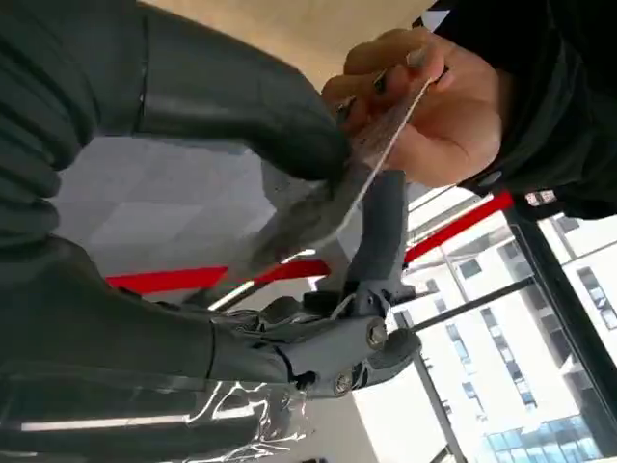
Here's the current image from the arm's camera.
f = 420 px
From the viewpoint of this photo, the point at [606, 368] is 274.4 cm away.
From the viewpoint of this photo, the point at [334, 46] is 54.0 cm away.
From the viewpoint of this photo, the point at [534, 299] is 324.8 cm away.
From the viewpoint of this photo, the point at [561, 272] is 296.9 cm away.
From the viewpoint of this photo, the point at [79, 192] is 199.7 cm away.
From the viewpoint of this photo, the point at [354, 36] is 53.6 cm away.
